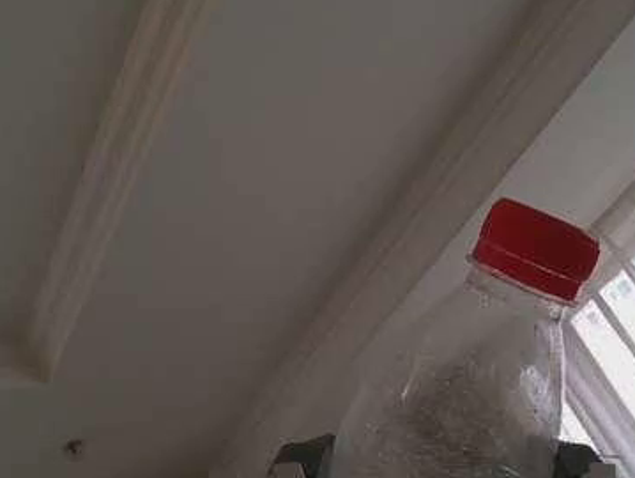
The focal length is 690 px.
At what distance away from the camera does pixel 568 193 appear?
7.761 feet

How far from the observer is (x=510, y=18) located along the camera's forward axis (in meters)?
1.998

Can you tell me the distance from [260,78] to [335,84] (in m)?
0.221

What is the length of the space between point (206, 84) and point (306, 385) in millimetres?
1438

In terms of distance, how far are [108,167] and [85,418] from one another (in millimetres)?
1154

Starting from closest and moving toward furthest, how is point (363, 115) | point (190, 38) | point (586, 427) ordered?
point (190, 38)
point (363, 115)
point (586, 427)

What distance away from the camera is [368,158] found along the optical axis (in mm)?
2202

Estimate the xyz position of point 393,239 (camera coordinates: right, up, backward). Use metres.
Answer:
(0.274, -0.005, -2.457)

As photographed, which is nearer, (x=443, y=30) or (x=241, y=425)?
(x=443, y=30)

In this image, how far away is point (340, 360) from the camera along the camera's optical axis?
2.654m

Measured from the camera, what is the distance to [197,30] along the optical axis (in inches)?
64.72

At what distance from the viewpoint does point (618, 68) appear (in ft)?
6.341

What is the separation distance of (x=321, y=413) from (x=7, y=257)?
1.345 metres

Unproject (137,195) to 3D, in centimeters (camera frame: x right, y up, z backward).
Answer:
(-47.5, 11.2, -193.5)

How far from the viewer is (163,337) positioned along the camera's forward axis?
2.449 metres

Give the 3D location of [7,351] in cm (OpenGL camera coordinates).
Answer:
(-100.0, -37.1, -235.6)

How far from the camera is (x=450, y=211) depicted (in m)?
2.259

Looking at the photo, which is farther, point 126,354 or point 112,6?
point 126,354

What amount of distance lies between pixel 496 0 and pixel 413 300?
0.998 meters

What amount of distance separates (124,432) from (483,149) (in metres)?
1.793

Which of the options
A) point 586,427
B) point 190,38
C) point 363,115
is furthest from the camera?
point 586,427

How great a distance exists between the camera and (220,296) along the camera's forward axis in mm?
2419
